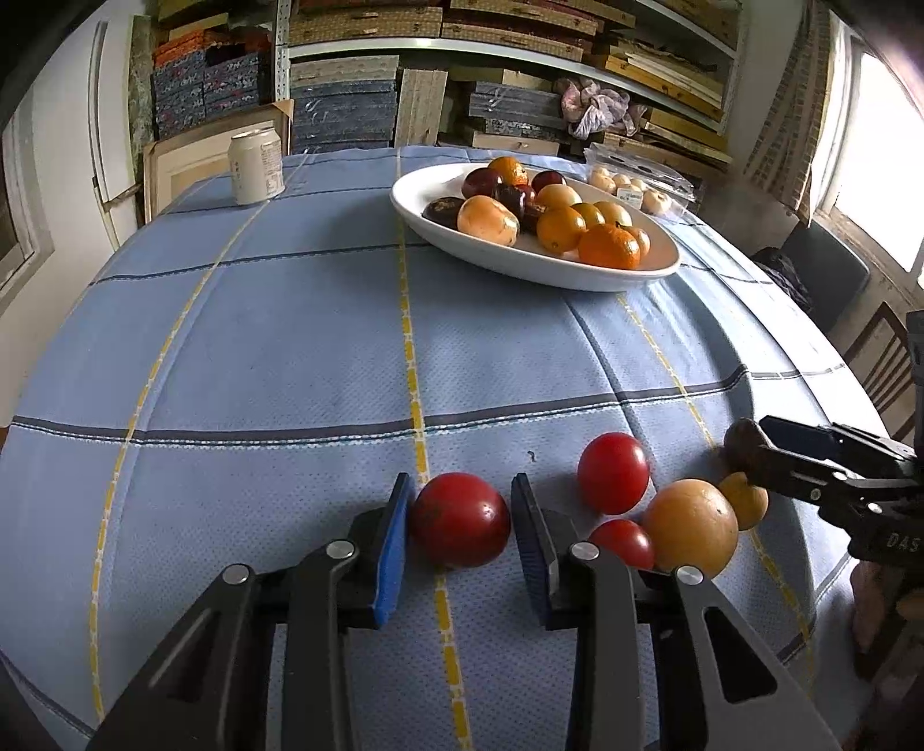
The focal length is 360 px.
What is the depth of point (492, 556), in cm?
10.6
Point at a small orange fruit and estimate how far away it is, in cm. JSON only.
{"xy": [745, 499], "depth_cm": 11.9}
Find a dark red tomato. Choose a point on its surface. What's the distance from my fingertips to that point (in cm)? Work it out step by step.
Where the fingertips would meet: pixel (463, 485), depth ≈ 13.1 cm
Dark red tomato: pixel (460, 518), depth ≈ 10.2 cm
Forward = object depth - fingertip depth = 10.2 - 13.1 = -2.9 cm
Right of the fingertips ≈ -0.1 cm
Down from the fingertips ≈ 0.3 cm
Total distance = √(forward² + right² + down²) = √((-2.9)² + (-0.1)² + 0.3²) = 2.9 cm
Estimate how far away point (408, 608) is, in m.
0.103
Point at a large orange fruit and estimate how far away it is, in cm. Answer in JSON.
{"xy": [690, 526], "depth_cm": 10.3}
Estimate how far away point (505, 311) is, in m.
0.211
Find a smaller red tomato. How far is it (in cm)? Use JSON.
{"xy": [624, 542], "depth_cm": 10.4}
